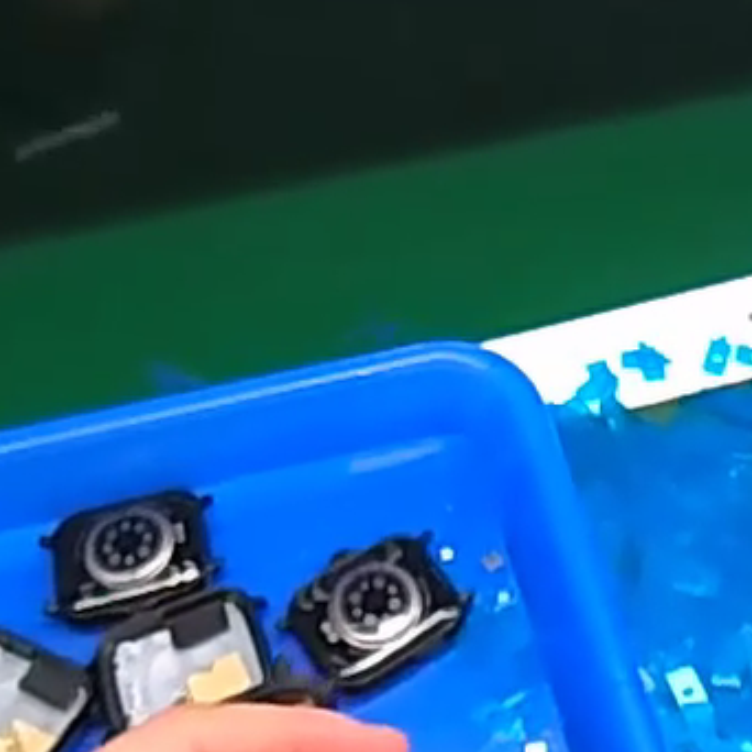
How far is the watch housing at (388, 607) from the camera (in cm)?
38.8
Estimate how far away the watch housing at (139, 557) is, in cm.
39.4
